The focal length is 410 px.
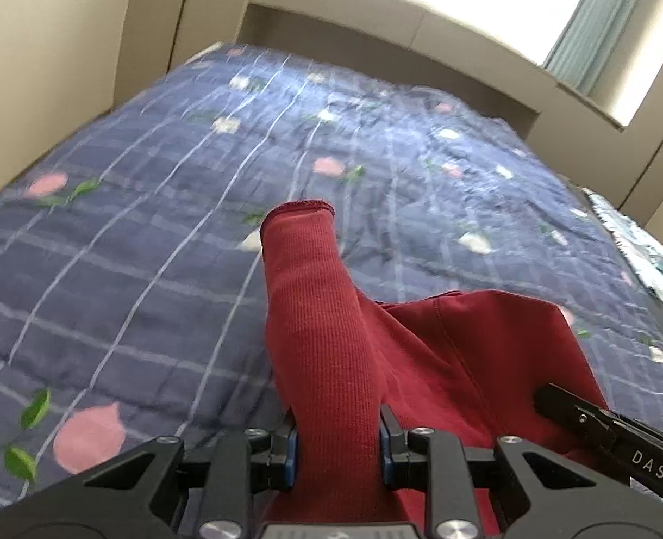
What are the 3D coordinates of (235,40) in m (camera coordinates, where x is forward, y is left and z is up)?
(1.475, 0.404, 0.978)

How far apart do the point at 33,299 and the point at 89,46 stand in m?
1.537

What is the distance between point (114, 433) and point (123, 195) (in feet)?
0.803

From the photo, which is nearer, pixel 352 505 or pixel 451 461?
pixel 451 461

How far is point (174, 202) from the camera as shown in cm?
37.1

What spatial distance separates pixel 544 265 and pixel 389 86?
84.6 centimetres

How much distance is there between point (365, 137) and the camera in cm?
69.4

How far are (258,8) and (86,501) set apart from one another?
6.275 feet

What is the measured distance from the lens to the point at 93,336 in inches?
9.13

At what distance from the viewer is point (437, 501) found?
6.5 cm

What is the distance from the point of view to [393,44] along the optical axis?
1.601 meters

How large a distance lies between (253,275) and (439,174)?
0.473m

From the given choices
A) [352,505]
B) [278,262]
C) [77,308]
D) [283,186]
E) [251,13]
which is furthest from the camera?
[251,13]

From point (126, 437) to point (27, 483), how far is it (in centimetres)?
6.8

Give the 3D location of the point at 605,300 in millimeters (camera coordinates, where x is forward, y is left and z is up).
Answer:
(525, -429, -36)

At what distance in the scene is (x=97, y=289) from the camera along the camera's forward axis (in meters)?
0.259

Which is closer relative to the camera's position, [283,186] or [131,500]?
[131,500]

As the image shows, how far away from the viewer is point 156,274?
29.3 centimetres

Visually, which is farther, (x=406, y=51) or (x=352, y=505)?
(x=406, y=51)

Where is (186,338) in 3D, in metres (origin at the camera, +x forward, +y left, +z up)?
(0.261, 0.100, -0.045)

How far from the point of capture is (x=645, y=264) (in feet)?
2.938

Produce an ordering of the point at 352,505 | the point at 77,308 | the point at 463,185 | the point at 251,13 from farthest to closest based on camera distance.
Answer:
the point at 251,13, the point at 463,185, the point at 77,308, the point at 352,505

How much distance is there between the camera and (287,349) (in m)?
0.145
